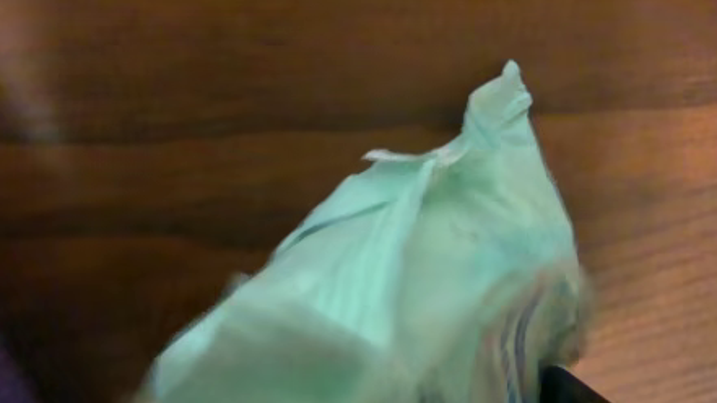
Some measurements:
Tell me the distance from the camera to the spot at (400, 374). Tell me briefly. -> The depth at the spot at (400, 374) is 8.5 cm.
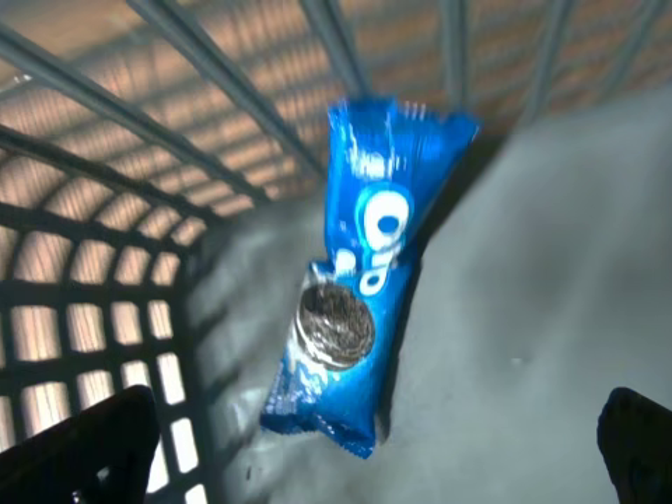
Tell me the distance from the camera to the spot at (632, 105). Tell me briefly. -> The depth at the spot at (632, 105) is 22.0 cm.
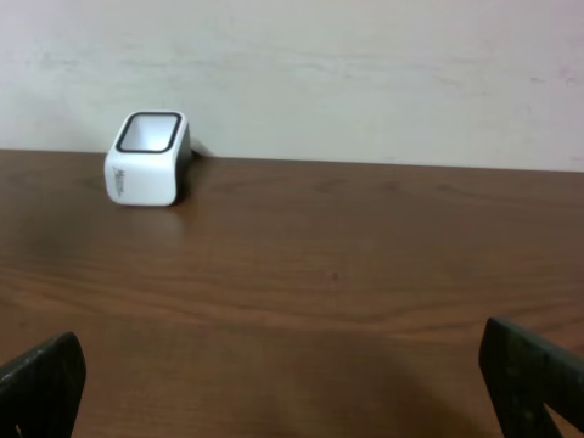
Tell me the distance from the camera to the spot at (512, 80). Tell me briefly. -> The depth at the spot at (512, 80) is 51.6 cm.
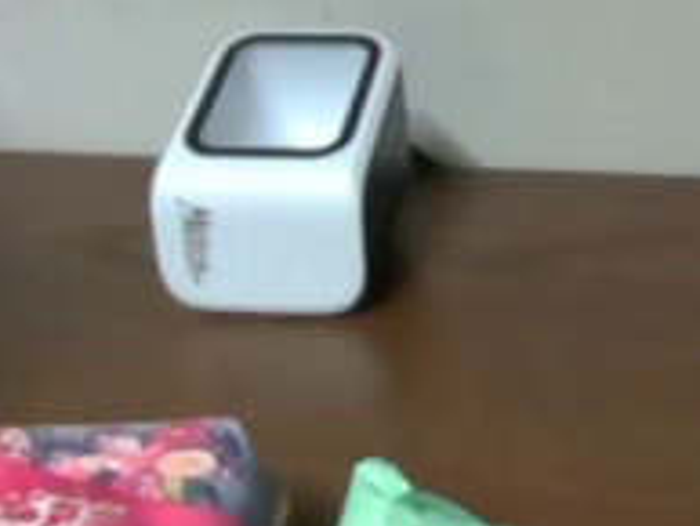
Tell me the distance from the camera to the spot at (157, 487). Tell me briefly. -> The depth at the spot at (157, 487) is 32.0 cm.
